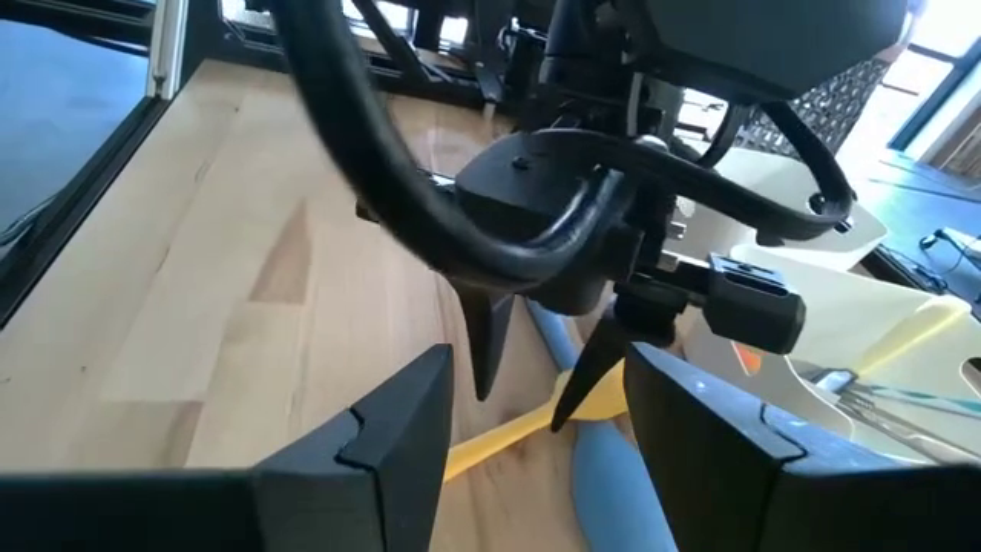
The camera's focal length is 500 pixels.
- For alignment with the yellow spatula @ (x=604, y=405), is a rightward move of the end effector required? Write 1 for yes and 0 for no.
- 1
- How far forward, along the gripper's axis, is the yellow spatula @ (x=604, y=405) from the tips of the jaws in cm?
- approximately 14.2 cm
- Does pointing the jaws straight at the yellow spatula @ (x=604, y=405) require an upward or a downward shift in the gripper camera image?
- down
